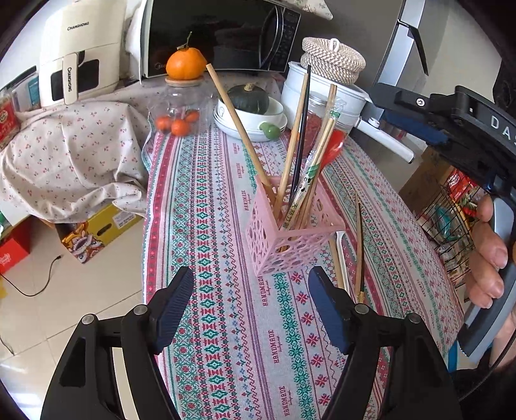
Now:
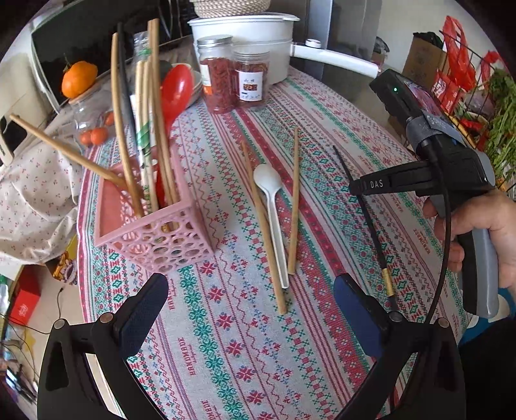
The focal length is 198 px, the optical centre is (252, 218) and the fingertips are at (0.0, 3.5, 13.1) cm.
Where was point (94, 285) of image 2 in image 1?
[172, 271]
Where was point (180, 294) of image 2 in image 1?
[273, 294]
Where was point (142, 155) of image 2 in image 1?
[306, 182]
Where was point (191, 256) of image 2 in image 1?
[290, 266]
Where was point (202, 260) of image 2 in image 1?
[293, 270]
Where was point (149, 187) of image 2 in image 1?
[297, 206]
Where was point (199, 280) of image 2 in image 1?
[290, 285]
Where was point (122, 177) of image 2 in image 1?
[274, 188]
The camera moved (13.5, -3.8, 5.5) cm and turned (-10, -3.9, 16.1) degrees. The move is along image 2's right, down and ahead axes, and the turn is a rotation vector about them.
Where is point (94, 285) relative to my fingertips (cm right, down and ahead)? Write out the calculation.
Same point in image 1: (172, 271)
Lens distortion: too large to triangulate
Estimated depth ≈ 18.0 cm
Right of the camera ≈ -19.8 cm
Down from the camera ≈ 8.5 cm
From the fingertips = (right, down, depth) - fingertips = (-19.8, 8.5, 18.0) - (0.0, 3.5, 13.1) = (-19.8, 5.0, 4.9) cm
Would closing now pinch that exact spot? no
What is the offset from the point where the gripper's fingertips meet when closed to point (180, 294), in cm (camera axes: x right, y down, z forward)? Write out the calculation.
Same point in image 1: (273, 294)
Lens distortion: too large to triangulate
Estimated depth ≈ 18.1 cm
Right of the camera ≈ -7.3 cm
Down from the camera ≈ 7.8 cm
From the fingertips = (right, down, depth) - fingertips = (-7.3, 7.8, 18.1) - (0.0, 3.5, 13.1) = (-7.3, 4.3, 5.0) cm
Would closing now pinch that exact spot? no
